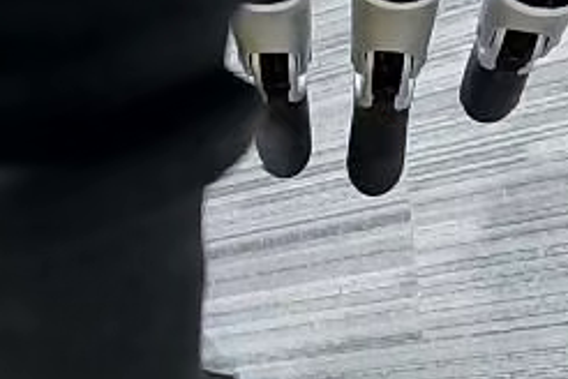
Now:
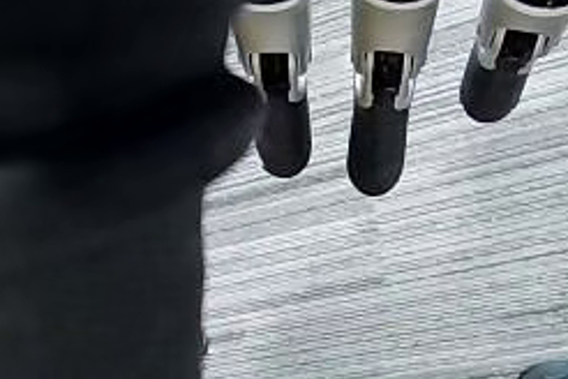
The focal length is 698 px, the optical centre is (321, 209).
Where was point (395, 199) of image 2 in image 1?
[436, 252]
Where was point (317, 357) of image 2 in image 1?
out of view
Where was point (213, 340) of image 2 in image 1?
out of view
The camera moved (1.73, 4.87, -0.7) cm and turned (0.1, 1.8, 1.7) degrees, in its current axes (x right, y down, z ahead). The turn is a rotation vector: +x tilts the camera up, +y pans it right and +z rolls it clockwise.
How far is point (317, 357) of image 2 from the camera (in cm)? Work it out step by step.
Match in image 1: out of view, so can't triangulate
Depth ≈ 64.2 cm
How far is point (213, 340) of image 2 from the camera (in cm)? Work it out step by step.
Match in image 1: out of view, so can't triangulate
Depth ≈ 69.1 cm
